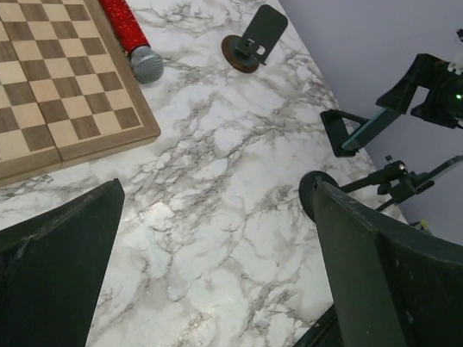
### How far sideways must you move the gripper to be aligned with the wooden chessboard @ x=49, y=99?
22.3 cm to the left

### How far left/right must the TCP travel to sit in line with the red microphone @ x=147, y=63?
12.0 cm to the left

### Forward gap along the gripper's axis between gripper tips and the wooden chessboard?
23.8 cm

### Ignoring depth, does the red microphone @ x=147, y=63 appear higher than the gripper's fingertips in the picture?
yes

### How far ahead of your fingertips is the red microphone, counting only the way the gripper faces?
34.4 cm

